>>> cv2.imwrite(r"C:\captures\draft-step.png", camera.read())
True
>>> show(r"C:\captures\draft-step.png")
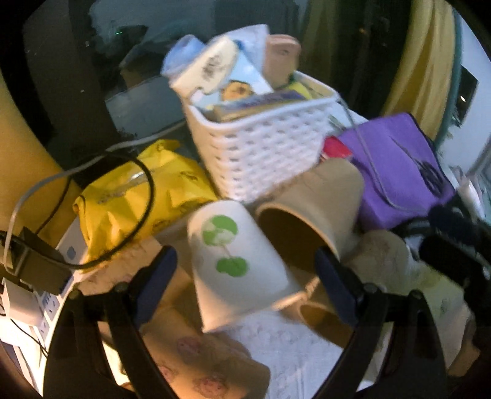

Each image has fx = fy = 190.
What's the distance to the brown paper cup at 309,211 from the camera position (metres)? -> approximately 0.107m
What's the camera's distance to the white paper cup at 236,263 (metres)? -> approximately 0.100m
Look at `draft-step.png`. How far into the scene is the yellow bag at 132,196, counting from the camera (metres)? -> approximately 0.127m
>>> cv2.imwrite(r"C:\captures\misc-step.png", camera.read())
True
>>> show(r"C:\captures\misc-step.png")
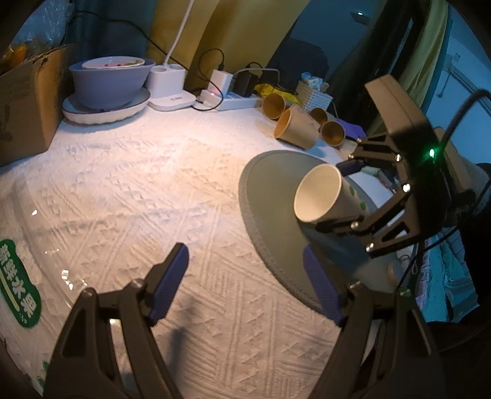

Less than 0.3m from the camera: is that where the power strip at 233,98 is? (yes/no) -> no
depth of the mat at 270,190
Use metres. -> approximately 0.246m
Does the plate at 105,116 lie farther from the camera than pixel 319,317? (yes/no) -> yes
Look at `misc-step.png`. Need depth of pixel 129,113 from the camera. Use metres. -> approximately 0.238m
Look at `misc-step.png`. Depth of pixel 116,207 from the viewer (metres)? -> approximately 0.147m
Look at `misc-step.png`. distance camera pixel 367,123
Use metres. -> approximately 0.965m
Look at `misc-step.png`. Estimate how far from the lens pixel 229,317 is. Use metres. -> approximately 0.124m
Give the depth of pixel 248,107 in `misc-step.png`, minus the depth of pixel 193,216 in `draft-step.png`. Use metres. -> 0.326m
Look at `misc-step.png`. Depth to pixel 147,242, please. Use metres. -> approximately 0.140m
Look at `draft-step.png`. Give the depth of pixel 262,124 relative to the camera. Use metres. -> approximately 0.099m
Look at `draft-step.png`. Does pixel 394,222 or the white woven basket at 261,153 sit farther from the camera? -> pixel 394,222
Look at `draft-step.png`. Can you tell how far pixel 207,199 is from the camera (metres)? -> approximately 0.148m
